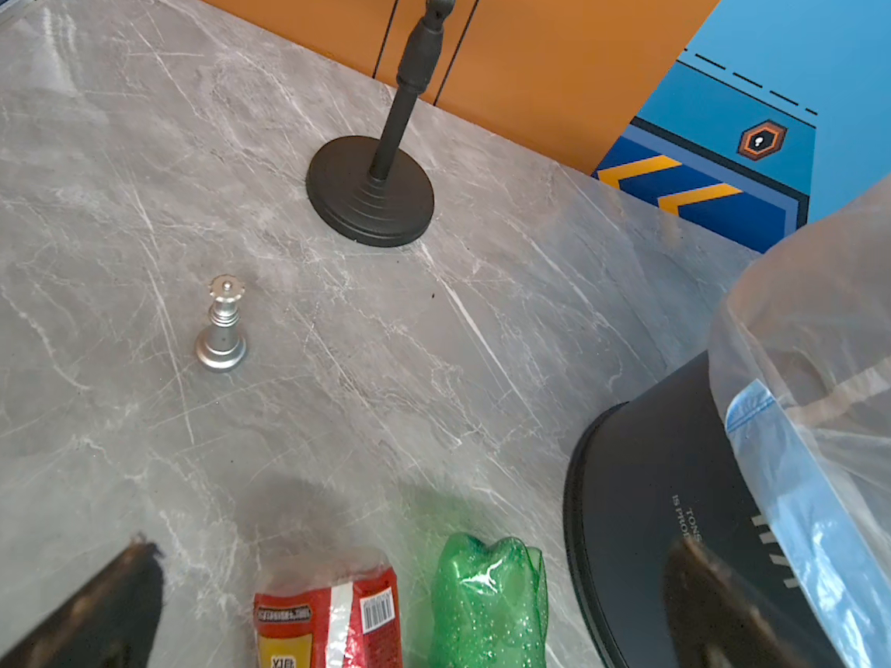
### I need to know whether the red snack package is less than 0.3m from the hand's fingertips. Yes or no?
Yes.

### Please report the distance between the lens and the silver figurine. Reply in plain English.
Somewhere near 0.308m.

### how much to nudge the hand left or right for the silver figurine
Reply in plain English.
I'd say 0.110m to the left.

